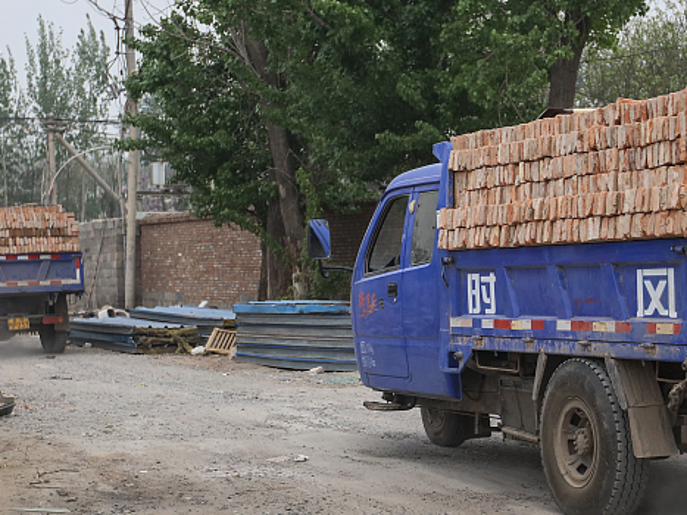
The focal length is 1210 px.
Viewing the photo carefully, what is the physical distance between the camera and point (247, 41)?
22.1m

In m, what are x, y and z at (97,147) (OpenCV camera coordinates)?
(-11.39, -5.12, 56.61)

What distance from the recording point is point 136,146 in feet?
78.3

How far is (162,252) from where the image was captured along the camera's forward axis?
3087 cm

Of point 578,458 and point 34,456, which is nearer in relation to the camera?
point 578,458

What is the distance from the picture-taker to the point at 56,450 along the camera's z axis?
10.8 m

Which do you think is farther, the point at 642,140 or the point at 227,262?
the point at 227,262

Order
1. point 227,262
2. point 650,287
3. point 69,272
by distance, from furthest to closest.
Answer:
point 227,262, point 69,272, point 650,287

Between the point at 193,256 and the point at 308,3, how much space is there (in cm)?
1197

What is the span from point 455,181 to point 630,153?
2148mm

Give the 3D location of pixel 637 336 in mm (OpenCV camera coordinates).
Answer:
(1689, 452, 6894)

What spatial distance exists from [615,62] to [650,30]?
1371 mm

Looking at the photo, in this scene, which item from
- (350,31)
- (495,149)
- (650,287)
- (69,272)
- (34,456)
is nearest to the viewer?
(650,287)

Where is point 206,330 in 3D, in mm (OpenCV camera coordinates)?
(-2483, 1312, 22340)

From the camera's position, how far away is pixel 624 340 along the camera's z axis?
702 cm

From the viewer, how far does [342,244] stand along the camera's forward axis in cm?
2374

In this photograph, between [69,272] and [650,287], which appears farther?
[69,272]

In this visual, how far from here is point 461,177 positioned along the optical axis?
887cm

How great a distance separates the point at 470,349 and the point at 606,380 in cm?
173

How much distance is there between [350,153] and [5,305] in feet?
24.0

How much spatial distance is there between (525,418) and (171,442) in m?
3.99

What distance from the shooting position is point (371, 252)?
10.5m

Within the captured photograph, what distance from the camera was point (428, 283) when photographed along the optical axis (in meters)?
9.36
